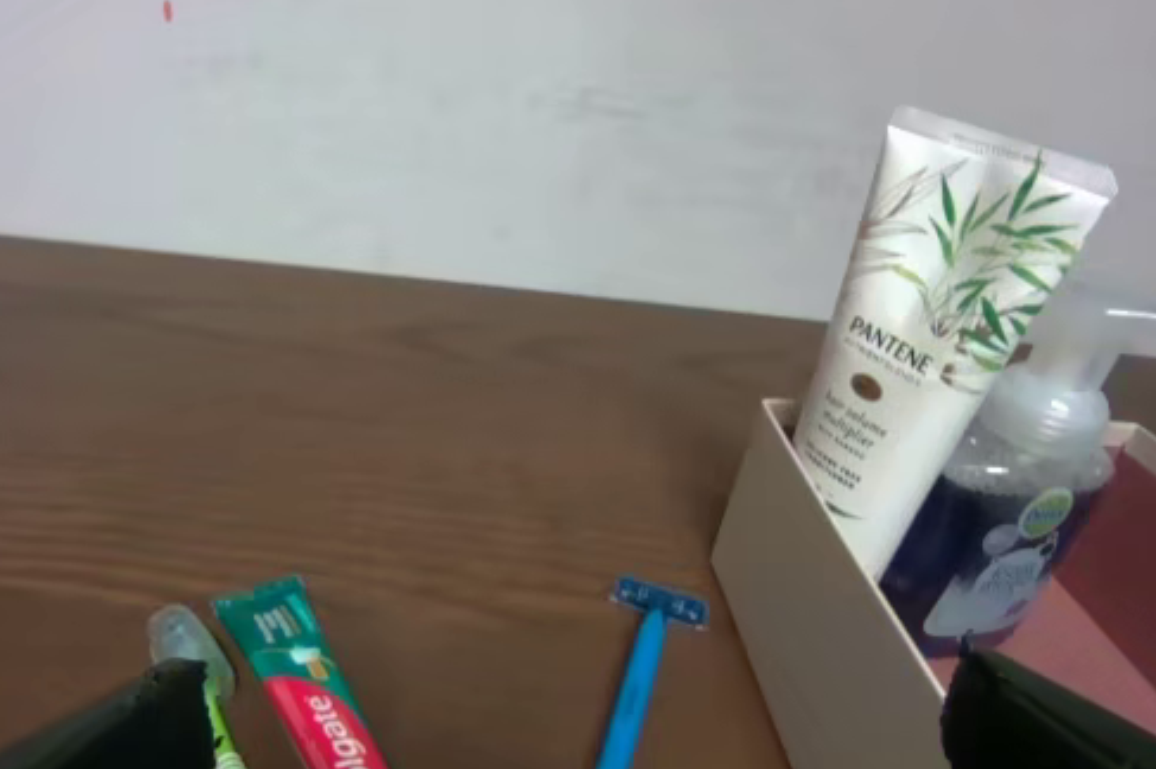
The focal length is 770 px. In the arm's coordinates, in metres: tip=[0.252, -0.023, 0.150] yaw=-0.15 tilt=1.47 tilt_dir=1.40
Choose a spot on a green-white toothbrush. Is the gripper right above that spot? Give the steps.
Green-white toothbrush: pixel (181, 637)
Where the gripper would land: below the picture
Gap right in the picture ≈ -0.107 m
Gap up in the picture ≈ 0.119 m
Picture right, in the arm's axes = (cos(yaw), sin(yaw)) = (cos(-0.15), sin(-0.15)) = (0.989, -0.149)
Picture up, in the arm's axes = (-sin(yaw), cos(yaw)) = (0.149, 0.989)
Move = gap right * picture right + gap up * picture up = -0.107 * (0.989, -0.149) + 0.119 * (0.149, 0.989) = (-0.088, 0.134) m
Target = tip + move = (0.252, -0.023) + (-0.088, 0.134) = (0.164, 0.111) m
Length of the move = sqrt((-0.088)^2 + 0.134^2) = 0.160 m
Lined up (within 0.02 m)? 0.160 >= 0.02, so no
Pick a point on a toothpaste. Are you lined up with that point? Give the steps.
Toothpaste: pixel (269, 623)
Where the gripper would land: below the picture
Gap right in the picture ≈ -0.085 m
Gap up in the picture ≈ 0.140 m
Picture right, in the arm's axes = (cos(yaw), sin(yaw)) = (cos(-0.15), sin(-0.15)) = (0.989, -0.149)
Picture up, in the arm's axes = (-sin(yaw), cos(yaw)) = (0.149, 0.989)
Move = gap right * picture right + gap up * picture up = -0.085 * (0.989, -0.149) + 0.140 * (0.149, 0.989) = (-0.063, 0.151) m
Target = tip + move = (0.252, -0.023) + (-0.063, 0.151) = (0.189, 0.128) m
Length of the move = sqrt((-0.063)^2 + 0.151^2) = 0.164 m
Lined up (within 0.02 m)? 0.164 >= 0.02, so no
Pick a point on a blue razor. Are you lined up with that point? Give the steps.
Blue razor: pixel (665, 606)
Where the gripper would land: below the picture
Gap right in the picture ≈ 0.071 m
Gap up in the picture ≈ 0.179 m
Picture right, in the arm's axes = (cos(yaw), sin(yaw)) = (cos(-0.15), sin(-0.15)) = (0.989, -0.149)
Picture up, in the arm's axes = (-sin(yaw), cos(yaw)) = (0.149, 0.989)
Move = gap right * picture right + gap up * picture up = 0.071 * (0.989, -0.149) + 0.179 * (0.149, 0.989) = (0.097, 0.166) m
Target = tip + move = (0.252, -0.023) + (0.097, 0.166) = (0.349, 0.143) m
Length of the move = sqrt(0.097^2 + 0.166^2) = 0.192 m
Lined up (within 0.02 m)? 0.192 >= 0.02, so no
